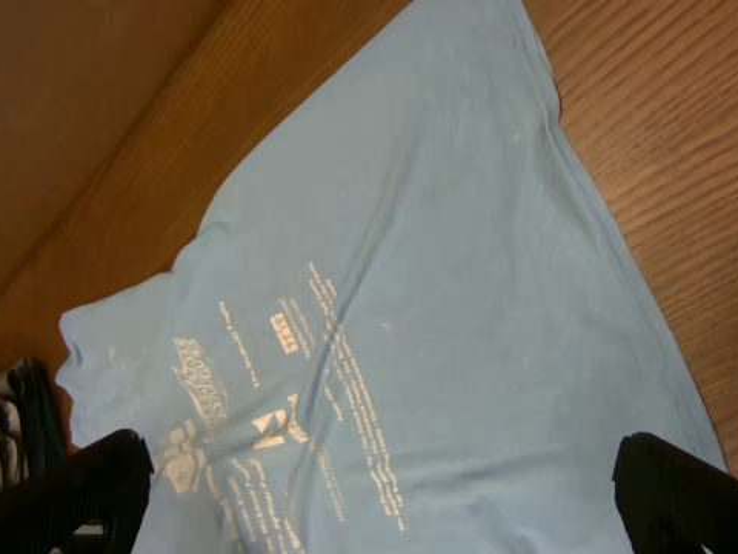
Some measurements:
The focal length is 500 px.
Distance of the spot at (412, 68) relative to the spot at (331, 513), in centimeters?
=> ~41.2cm.
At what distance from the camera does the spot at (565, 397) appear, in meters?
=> ~0.367m.
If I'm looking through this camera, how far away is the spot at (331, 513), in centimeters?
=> ~47.9cm.
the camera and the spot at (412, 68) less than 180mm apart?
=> No.
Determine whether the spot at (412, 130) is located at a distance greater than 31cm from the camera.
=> Yes.
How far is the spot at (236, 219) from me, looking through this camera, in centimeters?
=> ~51.9cm.
